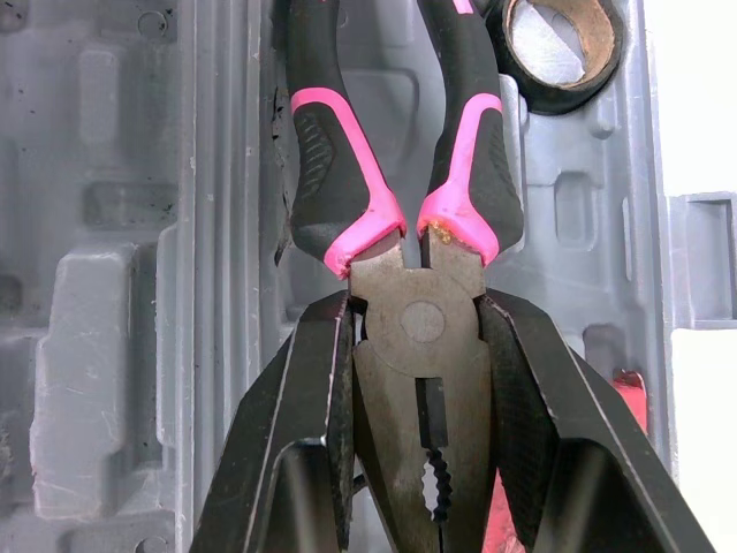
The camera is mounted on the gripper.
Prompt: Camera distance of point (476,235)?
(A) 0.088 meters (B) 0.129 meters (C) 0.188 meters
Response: (A)

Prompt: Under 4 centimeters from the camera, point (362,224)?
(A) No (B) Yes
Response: (A)

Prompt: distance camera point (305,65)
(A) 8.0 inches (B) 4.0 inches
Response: (B)

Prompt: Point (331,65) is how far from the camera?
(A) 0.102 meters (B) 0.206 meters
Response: (A)

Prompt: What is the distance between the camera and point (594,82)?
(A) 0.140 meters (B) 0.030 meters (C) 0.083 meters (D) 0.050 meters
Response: (A)

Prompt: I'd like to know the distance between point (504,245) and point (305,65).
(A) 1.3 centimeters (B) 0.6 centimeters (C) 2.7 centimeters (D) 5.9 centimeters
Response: (D)

